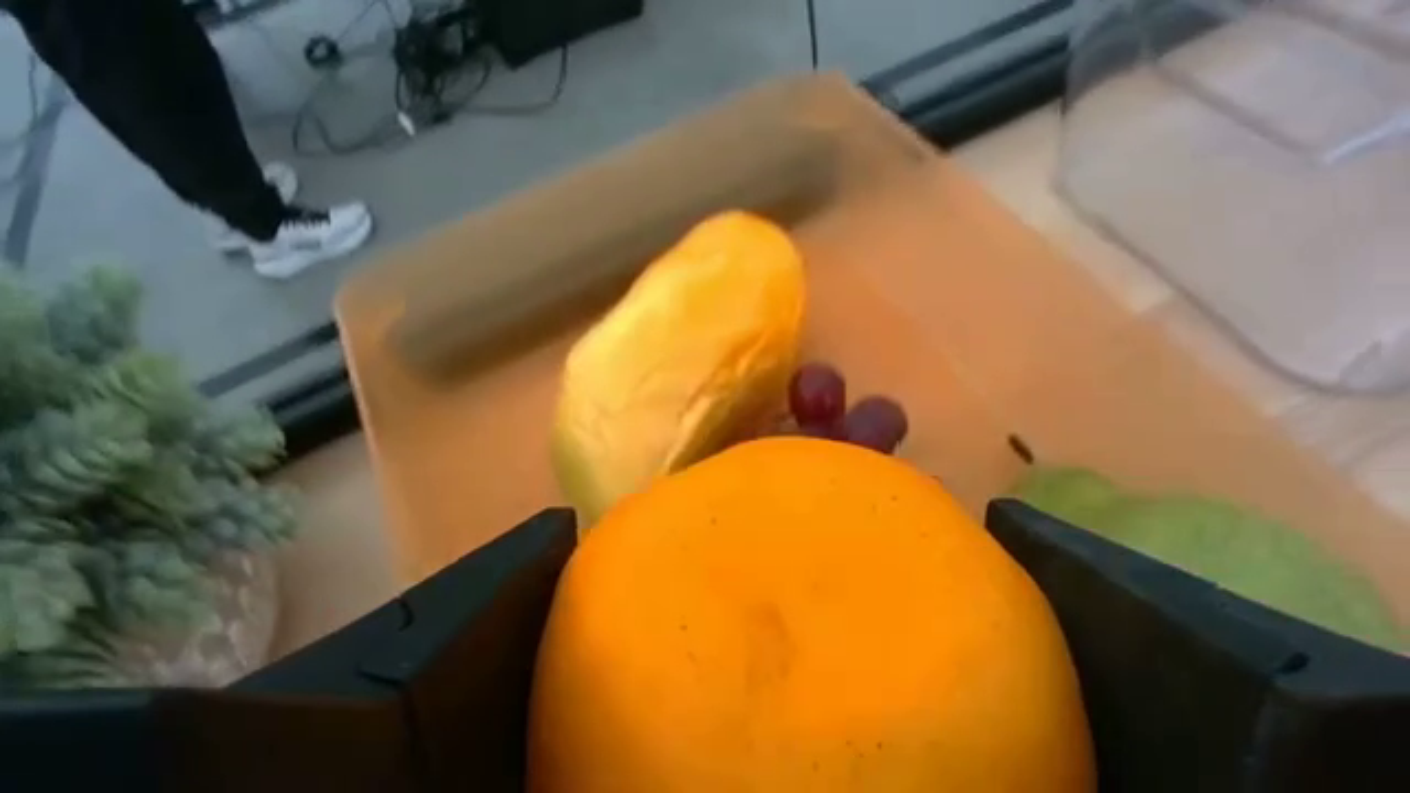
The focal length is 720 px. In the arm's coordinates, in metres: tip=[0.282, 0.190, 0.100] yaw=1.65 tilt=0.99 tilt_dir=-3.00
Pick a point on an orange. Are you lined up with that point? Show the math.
Orange: at (805, 628)
Where the gripper would land if lowered straight down: (777, 528)
Error right in the picture: about 0.003 m
Error up in the picture: about -0.025 m
Picture right, in the arm's axes = (cos(yaw), sin(yaw)) = (cos(1.65), sin(1.65)) = (-0.079, 0.997)
Picture up, in the arm's axes = (-sin(yaw), cos(yaw)) = (-0.997, -0.079)
Move = error right * picture right + error up * picture up = 0.003 * (-0.079, 0.997) + (-0.025) * (-0.997, -0.079) = (0.025, 0.005) m
Goal = tip + move = (0.282, 0.190) + (0.025, 0.005) = (0.307, 0.195) m
Distance to move = sqrt(0.025^2 + 0.005^2) = 0.025 m
Lined up (within 0.02 m)? 0.025 >= 0.02, so no
